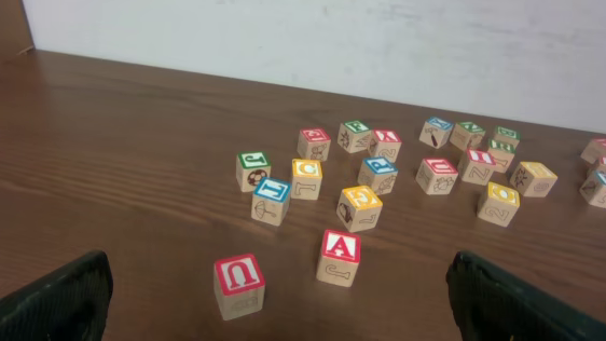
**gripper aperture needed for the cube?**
approximately 3.0 cm

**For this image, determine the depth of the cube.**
approximately 27.3 cm

